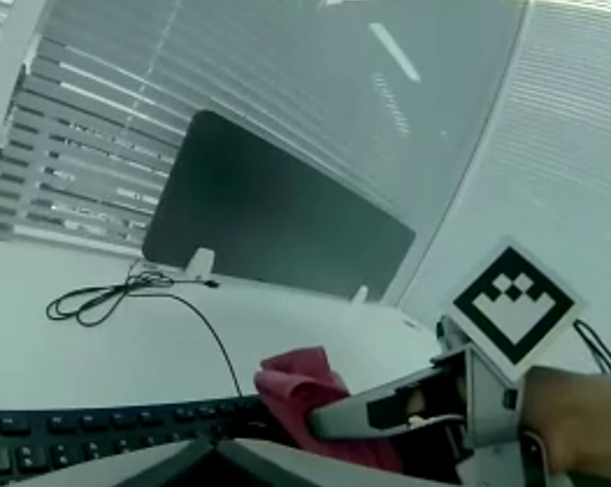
Give me the difference in range between point (217,31) and point (145,3), the first being farther.

86 mm

Give me the difference in range between point (240,307) and point (56,137), the first being farther.

180 mm

Give me the difference in range between point (168,263) and point (1,17), the first being farther.

242 mm

Is point (89,279) nearer than 200 mm to the camera or not? (Y/N)

N

Distance from point (56,137) to point (1,17)?

163 mm

